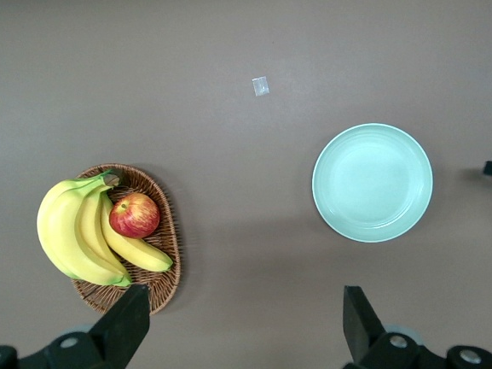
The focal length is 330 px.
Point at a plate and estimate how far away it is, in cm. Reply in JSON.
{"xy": [372, 174], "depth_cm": 56.2}
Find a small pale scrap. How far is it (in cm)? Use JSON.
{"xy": [260, 83], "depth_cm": 56.8}
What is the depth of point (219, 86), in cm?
57.3
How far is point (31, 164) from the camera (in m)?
0.61
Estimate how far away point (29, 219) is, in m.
0.61
